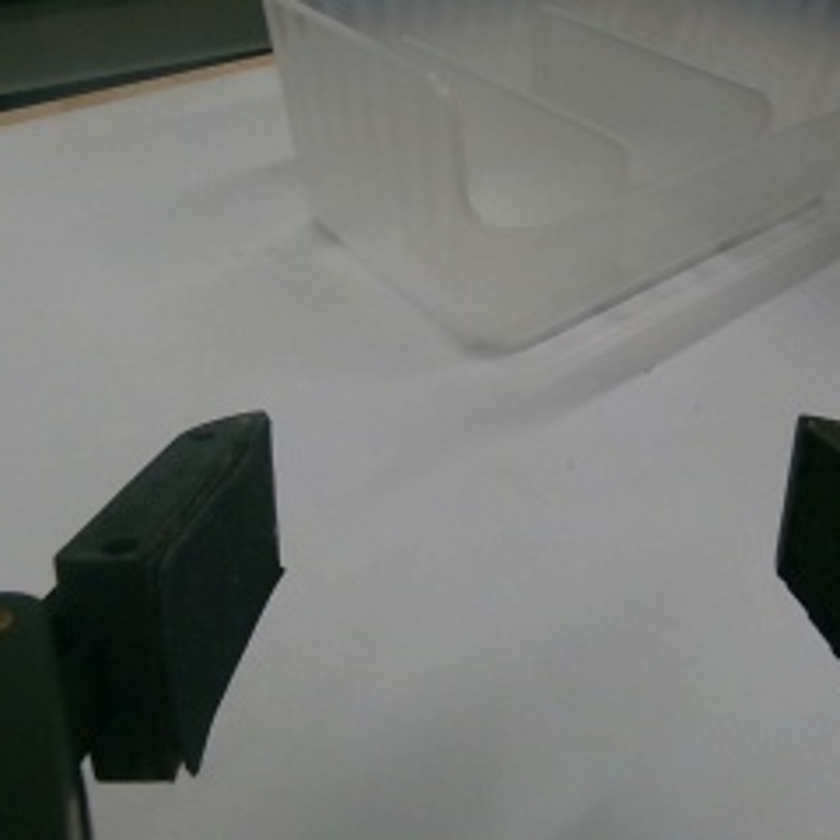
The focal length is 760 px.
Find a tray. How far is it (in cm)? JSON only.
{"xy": [554, 180], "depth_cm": 27.0}
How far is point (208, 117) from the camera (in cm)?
39.5
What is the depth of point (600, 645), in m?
0.184
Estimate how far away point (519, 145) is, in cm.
27.6
